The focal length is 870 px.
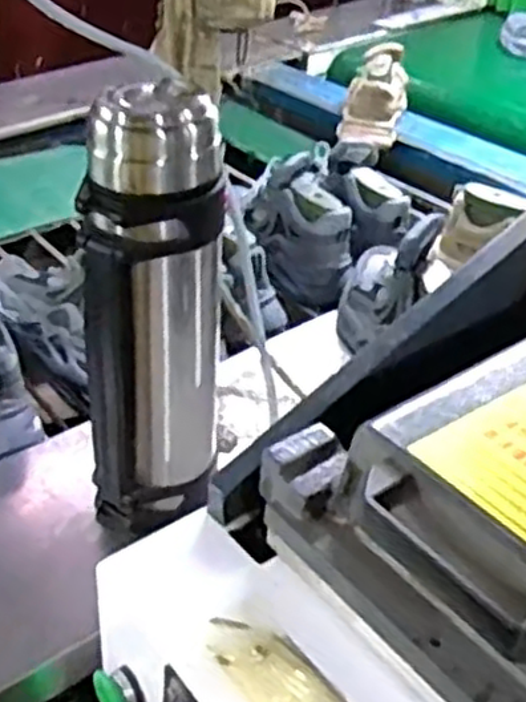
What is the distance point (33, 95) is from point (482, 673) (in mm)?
1480

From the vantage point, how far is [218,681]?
55.5 centimetres

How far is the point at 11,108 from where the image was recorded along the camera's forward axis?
166.9cm

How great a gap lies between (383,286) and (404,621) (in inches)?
22.07

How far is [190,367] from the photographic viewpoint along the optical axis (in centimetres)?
77.4

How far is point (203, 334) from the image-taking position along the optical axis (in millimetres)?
764

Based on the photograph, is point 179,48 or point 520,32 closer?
point 179,48

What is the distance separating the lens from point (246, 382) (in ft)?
3.318

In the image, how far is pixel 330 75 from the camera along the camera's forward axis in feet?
6.563

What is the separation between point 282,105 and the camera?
195.3 cm

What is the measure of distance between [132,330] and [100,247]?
0.094 m

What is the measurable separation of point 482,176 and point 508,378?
1.040 meters

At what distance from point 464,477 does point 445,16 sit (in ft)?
6.418

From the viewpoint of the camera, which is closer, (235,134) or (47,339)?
(47,339)

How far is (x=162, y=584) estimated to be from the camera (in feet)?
2.055

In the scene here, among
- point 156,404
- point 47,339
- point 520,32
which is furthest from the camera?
point 520,32

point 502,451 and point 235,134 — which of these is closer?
point 502,451

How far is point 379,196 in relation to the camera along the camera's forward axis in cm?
123.4

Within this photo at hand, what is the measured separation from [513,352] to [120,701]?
1.197 feet

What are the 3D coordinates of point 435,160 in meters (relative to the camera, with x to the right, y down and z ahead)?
(0.302, -0.341, 1.590)

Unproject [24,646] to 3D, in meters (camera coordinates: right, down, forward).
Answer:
(-0.203, 0.251, 0.737)

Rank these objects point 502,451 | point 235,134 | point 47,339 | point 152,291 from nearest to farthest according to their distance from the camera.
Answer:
point 502,451 → point 152,291 → point 47,339 → point 235,134

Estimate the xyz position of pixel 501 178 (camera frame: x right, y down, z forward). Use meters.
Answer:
(0.409, -0.301, 1.569)
